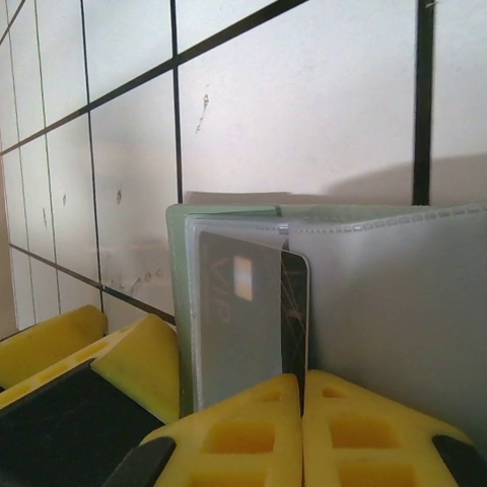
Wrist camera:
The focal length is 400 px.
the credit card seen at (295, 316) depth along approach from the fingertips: 19 mm.
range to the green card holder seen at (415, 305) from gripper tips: 34 mm.
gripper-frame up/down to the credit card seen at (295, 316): Up 9 mm.
